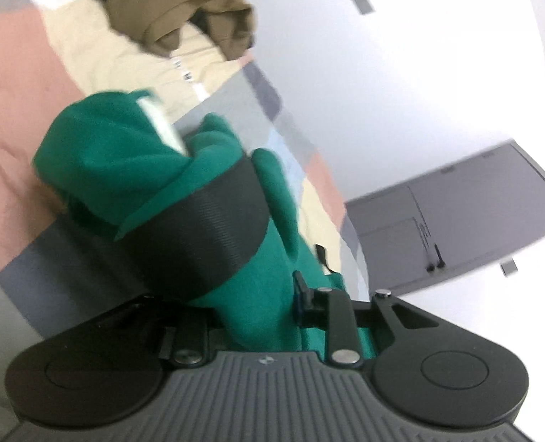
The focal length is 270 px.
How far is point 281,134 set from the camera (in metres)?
0.651

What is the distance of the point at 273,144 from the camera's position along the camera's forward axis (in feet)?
1.933

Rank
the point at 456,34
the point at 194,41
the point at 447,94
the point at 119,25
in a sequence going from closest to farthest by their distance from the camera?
1. the point at 119,25
2. the point at 194,41
3. the point at 456,34
4. the point at 447,94

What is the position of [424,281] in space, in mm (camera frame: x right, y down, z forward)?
(894, 354, 1361)

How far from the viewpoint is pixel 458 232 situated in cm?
142.5

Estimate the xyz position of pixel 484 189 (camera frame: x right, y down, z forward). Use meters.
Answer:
(1.541, -0.230, 1.477)

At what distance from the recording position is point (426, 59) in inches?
52.04

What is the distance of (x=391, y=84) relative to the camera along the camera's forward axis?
1.501 meters

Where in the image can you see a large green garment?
(132, 163)

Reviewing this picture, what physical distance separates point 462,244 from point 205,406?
5.823 ft

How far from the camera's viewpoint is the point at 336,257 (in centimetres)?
71.7

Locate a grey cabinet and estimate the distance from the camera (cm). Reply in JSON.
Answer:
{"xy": [447, 219], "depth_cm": 153.2}

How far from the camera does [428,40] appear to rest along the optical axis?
1225 mm

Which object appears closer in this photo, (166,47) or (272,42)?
(166,47)

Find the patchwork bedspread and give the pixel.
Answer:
[21,109]

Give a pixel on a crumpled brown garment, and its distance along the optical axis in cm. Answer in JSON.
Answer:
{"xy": [155, 15], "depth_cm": 26.5}

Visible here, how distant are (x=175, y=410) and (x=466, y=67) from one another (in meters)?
2.173

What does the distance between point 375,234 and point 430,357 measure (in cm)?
186.9

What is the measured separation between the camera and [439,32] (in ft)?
3.810

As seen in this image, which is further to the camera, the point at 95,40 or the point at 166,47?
the point at 166,47

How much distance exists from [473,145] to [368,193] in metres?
1.040
